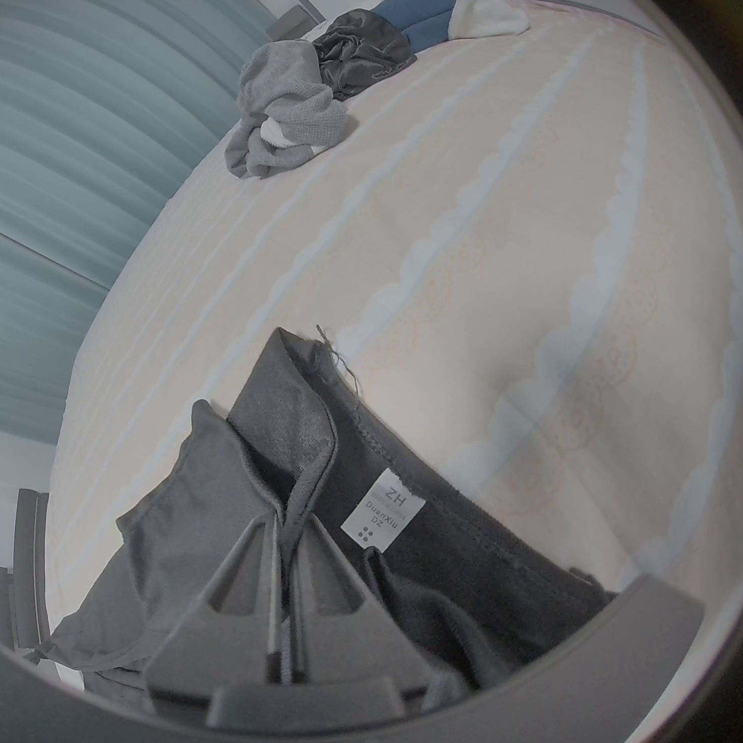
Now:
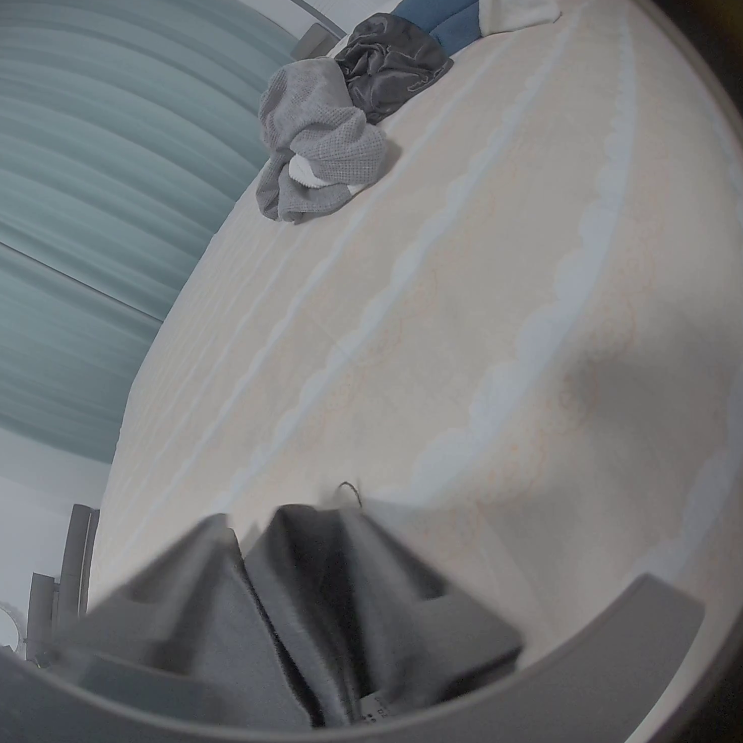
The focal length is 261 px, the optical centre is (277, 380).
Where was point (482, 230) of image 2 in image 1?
[411, 172]
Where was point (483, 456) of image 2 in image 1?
[412, 293]
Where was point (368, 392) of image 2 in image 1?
[326, 276]
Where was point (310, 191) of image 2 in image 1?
[278, 150]
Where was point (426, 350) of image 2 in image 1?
[368, 243]
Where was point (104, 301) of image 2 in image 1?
[51, 267]
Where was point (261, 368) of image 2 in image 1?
[231, 286]
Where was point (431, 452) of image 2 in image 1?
[376, 299]
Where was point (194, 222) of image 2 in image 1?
[151, 188]
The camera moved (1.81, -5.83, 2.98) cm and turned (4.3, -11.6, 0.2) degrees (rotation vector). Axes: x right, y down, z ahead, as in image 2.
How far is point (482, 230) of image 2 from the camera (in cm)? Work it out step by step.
In image 1: (411, 172)
Lens distortion: too large to triangulate
Depth ≈ 9.3 cm
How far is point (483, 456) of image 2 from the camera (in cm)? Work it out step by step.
In image 1: (412, 293)
Lens distortion: too large to triangulate
Depth ≈ 7.0 cm
